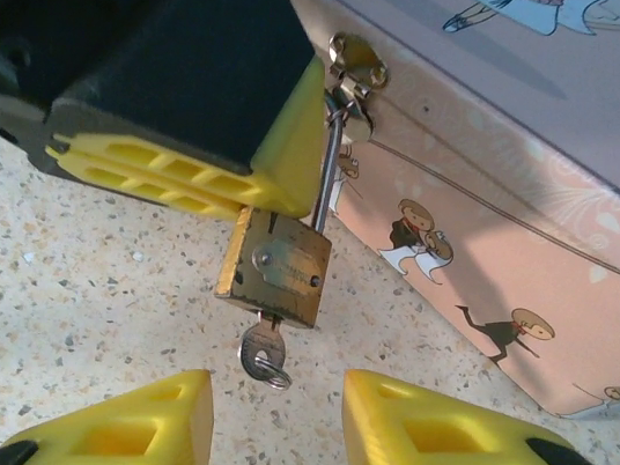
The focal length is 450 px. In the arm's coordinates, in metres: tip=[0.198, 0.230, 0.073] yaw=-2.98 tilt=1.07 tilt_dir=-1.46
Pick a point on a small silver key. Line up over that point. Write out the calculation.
Small silver key: at (263, 352)
Going straight down, the gripper lands at: (260, 445)
Offset right in the image ≈ -0.002 m
Offset up in the image ≈ 0.014 m
Image right, in the arm's axes = (cos(yaw), sin(yaw)) = (cos(-2.98), sin(-2.98)) = (-0.987, -0.161)
Image up, in the arm's axes = (-sin(yaw), cos(yaw)) = (0.161, -0.987)
Move = offset right × image right + offset up × image up = -0.002 × (-0.987, -0.161) + 0.014 × (0.161, -0.987) = (0.004, -0.013) m
Target = tip + move = (0.198, 0.230) + (0.004, -0.013) = (0.202, 0.217) m
Length of the move = √(0.004² + (-0.013)²) = 0.014 m
Lined up already (within 0.02 m)? 0.014 < 0.02, so yes
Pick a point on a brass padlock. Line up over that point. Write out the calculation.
Brass padlock: at (275, 267)
Going straight down, the gripper lands at: (260, 445)
Offset right in the image ≈ 0.000 m
Offset up in the image ≈ 0.032 m
Image right, in the arm's axes = (cos(yaw), sin(yaw)) = (cos(-2.98), sin(-2.98)) = (-0.987, -0.161)
Image up, in the arm's axes = (-sin(yaw), cos(yaw)) = (0.161, -0.987)
Move = offset right × image right + offset up × image up = 0.000 × (-0.987, -0.161) + 0.032 × (0.161, -0.987) = (0.005, -0.032) m
Target = tip + move = (0.198, 0.230) + (0.005, -0.032) = (0.203, 0.198) m
Length of the move = √(0.005² + (-0.032)²) = 0.032 m
Lined up already (within 0.02 m)? 0.032 ≥ 0.02, so no
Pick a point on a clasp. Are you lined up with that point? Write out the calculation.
Clasp: at (356, 69)
Going straight down, the gripper lands at: (260, 445)
Offset right in the image ≈ 0.024 m
Offset up in the image ≈ 0.093 m
Image right, in the arm's axes = (cos(yaw), sin(yaw)) = (cos(-2.98), sin(-2.98)) = (-0.987, -0.161)
Image up, in the arm's axes = (-sin(yaw), cos(yaw)) = (0.161, -0.987)
Move = offset right × image right + offset up × image up = 0.024 × (-0.987, -0.161) + 0.093 × (0.161, -0.987) = (-0.009, -0.096) m
Target = tip + move = (0.198, 0.230) + (-0.009, -0.096) = (0.189, 0.134) m
Length of the move = √((-0.009)² + (-0.096)²) = 0.096 m
Lined up (within 0.02 m)? 0.096 ≥ 0.02, so no
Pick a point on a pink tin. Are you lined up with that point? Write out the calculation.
Pink tin: at (501, 234)
Going straight down, the gripper lands at: (260, 445)
Offset right in the image ≈ 0.066 m
Offset up in the image ≈ 0.047 m
Image right, in the arm's axes = (cos(yaw), sin(yaw)) = (cos(-2.98), sin(-2.98)) = (-0.987, -0.161)
Image up, in the arm's axes = (-sin(yaw), cos(yaw)) = (0.161, -0.987)
Move = offset right × image right + offset up × image up = 0.066 × (-0.987, -0.161) + 0.047 × (0.161, -0.987) = (-0.058, -0.057) m
Target = tip + move = (0.198, 0.230) + (-0.058, -0.057) = (0.140, 0.173) m
Length of the move = √((-0.058)² + (-0.057)²) = 0.081 m
Lined up (within 0.02 m)? 0.081 ≥ 0.02, so no
